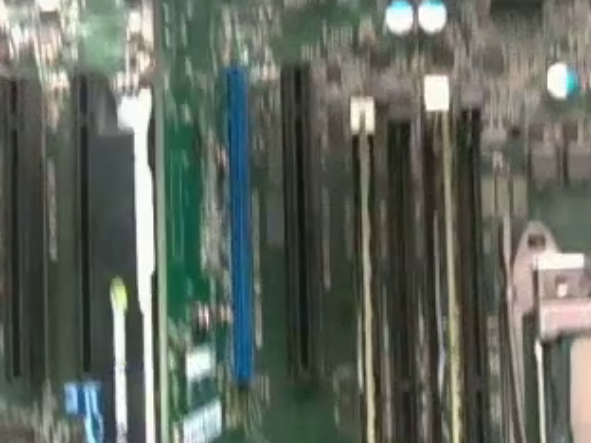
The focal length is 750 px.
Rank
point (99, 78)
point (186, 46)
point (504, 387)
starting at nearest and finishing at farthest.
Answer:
point (186, 46) < point (504, 387) < point (99, 78)

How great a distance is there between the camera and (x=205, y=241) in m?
0.183

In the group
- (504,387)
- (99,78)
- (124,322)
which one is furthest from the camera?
(99,78)

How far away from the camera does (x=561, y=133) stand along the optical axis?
0.215 meters

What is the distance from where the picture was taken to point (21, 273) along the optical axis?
0.224m

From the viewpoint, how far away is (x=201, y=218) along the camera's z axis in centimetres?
18.2

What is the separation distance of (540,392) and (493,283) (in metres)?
0.034

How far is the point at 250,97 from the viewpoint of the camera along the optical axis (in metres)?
0.229

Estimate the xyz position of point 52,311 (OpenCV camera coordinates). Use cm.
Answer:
(-7.1, 2.7, 22.8)

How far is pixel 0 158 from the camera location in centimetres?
23.6

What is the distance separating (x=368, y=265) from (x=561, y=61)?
8.6 cm

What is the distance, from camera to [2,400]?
22.7 cm

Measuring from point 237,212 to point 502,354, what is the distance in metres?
0.086

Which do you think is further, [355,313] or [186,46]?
[355,313]

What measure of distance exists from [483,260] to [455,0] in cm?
7.7

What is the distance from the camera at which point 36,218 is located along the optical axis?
22.9 cm

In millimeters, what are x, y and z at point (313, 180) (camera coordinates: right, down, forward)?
(6, -12, 221)

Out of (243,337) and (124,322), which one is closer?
(124,322)

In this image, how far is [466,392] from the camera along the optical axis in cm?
20.8

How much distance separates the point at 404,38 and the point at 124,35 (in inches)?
3.30

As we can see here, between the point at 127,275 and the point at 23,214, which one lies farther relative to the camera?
the point at 23,214

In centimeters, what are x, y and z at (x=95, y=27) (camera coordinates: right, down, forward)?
(-5.9, -5.8, 23.7)

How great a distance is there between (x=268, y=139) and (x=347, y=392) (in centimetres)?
7.8
